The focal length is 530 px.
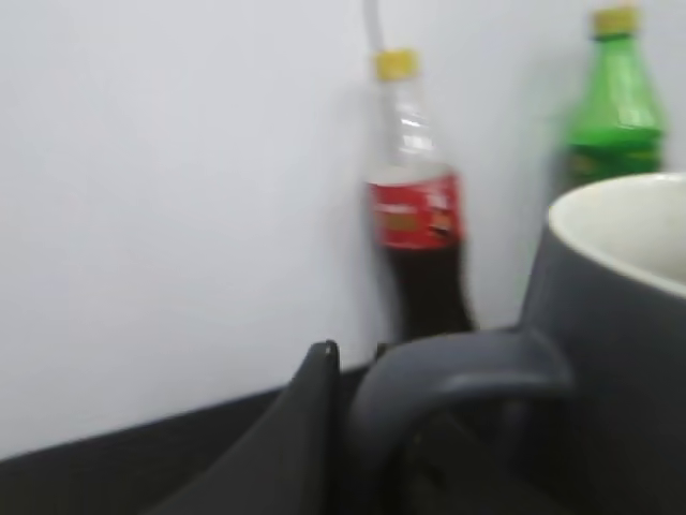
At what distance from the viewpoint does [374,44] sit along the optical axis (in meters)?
0.36

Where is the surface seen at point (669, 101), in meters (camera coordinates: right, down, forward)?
(0.256, -0.109, 0.418)

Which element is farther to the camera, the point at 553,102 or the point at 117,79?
the point at 553,102

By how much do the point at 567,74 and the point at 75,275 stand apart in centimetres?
38.5

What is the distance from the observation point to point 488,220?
0.42m

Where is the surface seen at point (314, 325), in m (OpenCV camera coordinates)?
(-0.022, 0.067, 0.413)

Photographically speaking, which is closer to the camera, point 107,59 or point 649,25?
point 107,59

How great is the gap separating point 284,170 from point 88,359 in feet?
0.65

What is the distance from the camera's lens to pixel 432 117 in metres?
0.39

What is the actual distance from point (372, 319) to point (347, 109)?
0.536 ft

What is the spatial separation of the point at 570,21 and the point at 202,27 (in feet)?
0.86

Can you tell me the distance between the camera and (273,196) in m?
0.38

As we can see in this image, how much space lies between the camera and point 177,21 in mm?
338

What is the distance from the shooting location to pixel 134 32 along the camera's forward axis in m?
0.34

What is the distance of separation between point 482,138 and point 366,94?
0.316 feet

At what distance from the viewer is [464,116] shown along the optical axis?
0.39 metres

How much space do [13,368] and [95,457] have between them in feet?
0.28

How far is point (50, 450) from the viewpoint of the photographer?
39.4 centimetres

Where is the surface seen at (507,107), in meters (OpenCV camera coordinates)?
(0.123, -0.098, 0.395)

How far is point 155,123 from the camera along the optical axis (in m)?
0.35
